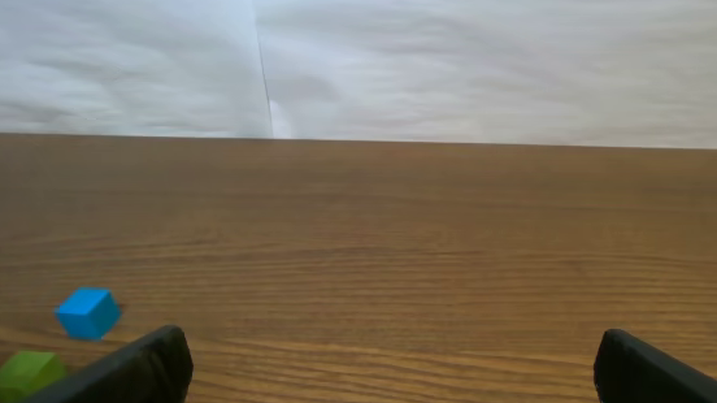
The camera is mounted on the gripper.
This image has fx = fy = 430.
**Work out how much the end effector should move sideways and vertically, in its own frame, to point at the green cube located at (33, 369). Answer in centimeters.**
left 22.6, down 13.4

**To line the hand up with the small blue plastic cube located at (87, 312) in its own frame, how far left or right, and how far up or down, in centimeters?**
left 22.6, down 13.4

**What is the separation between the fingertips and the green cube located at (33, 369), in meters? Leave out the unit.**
0.285

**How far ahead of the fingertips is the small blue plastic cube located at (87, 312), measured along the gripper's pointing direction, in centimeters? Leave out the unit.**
16.4

